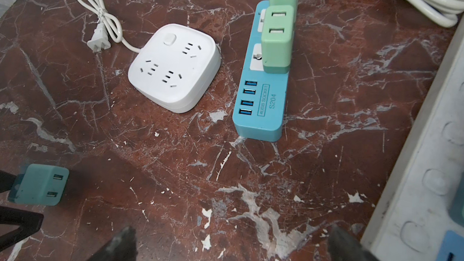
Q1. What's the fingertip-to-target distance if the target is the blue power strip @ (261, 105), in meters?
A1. The blue power strip @ (261, 105) sits 0.13 m from the gripper's fingertips.

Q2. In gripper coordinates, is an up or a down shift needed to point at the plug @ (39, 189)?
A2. For pointing at the plug @ (39, 189), the required vertical shift in the gripper frame is down.

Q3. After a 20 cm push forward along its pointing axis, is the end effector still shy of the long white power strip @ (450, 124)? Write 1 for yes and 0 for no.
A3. 0

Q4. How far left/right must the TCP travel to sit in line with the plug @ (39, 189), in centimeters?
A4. Taken left-right from the claw, the plug @ (39, 189) is located 21 cm left.

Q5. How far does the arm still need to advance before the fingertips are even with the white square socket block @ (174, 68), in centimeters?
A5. To be level with the white square socket block @ (174, 68), the gripper must still advance 19 cm.

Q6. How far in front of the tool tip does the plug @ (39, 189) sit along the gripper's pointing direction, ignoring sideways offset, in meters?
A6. The plug @ (39, 189) lies ahead of the gripper tips, along the gripper axis, by 0.11 m.

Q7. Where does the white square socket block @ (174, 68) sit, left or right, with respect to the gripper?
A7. To reach the white square socket block @ (174, 68), the hand has to go left.

